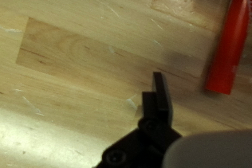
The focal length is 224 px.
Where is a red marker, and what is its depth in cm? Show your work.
Location: (233, 42)
Edge pixels: (222, 29), (247, 35)
Apparent span = sqrt((247 - 222)^2 + (35 - 29)^2) = 26 px
Real span ≈ 1.8 cm
Depth = focal length * real span / apparent span = 224 * 1.8 / 26 = 15.5 cm
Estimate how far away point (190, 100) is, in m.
0.175
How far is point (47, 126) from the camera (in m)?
0.170
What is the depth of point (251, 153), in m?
0.070
